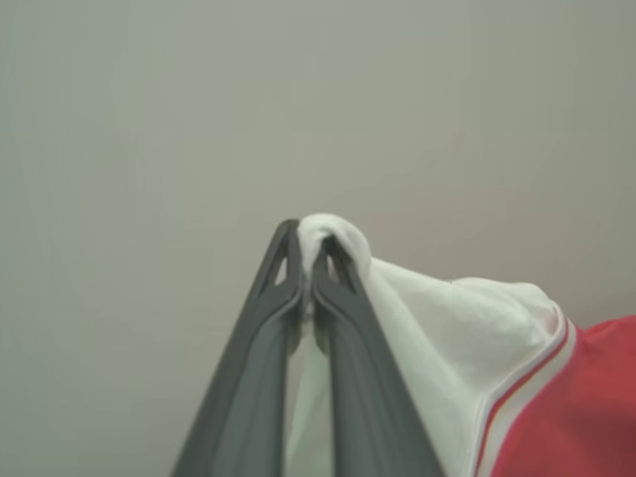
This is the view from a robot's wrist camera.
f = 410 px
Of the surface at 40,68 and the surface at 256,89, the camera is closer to the surface at 40,68.
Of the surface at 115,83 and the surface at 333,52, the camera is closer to the surface at 115,83.
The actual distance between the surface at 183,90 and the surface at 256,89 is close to 6 cm.
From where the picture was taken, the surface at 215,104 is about 33 cm away.
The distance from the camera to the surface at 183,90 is 32 cm.
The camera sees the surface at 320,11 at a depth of 34 cm.
